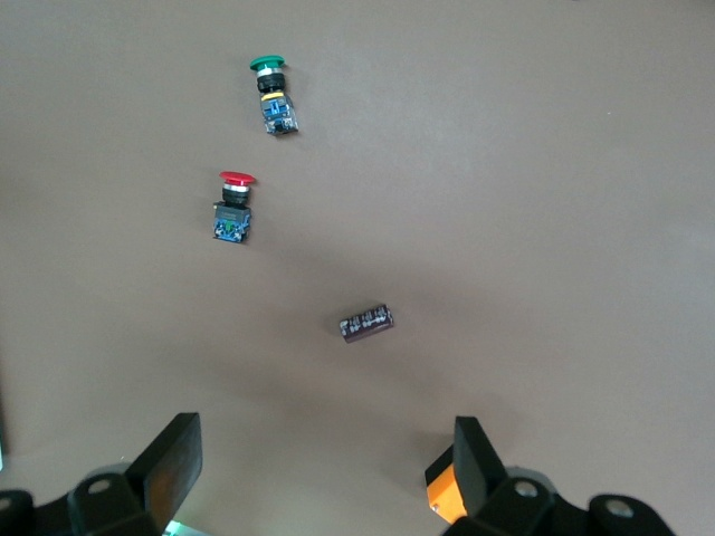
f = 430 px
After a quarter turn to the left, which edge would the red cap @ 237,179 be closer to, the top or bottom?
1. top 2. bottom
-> 2
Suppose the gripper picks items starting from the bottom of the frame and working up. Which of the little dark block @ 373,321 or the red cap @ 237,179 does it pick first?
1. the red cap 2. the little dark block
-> 2
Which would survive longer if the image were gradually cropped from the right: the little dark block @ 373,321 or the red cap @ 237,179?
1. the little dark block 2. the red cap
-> 2
